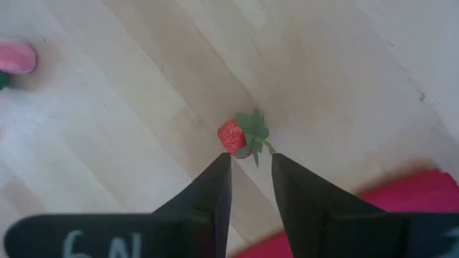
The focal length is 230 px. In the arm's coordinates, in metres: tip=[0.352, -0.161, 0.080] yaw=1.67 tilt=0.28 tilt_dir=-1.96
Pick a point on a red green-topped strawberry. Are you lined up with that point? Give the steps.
Red green-topped strawberry: at (242, 133)
Where the gripper would land: (266, 129)
Error right in the picture ~ -0.015 m
Error up in the picture ~ 0.000 m
Picture right, in the arm's axes = (cos(yaw), sin(yaw)) = (cos(1.67), sin(1.67)) = (-0.099, 0.995)
Picture up, in the arm's axes = (-sin(yaw), cos(yaw)) = (-0.995, -0.099)
Move = error right * picture right + error up * picture up = -0.015 * (-0.099, 0.995) + 0.000 * (-0.995, -0.099) = (0.001, -0.015) m
New position = tip + move = (0.352, -0.161) + (0.001, -0.015) = (0.353, -0.176) m
Length of the move = sqrt(0.001**2 + (-0.015)**2) = 0.015 m
Lined up (within 0.02 m)? 0.015 < 0.02, so yes
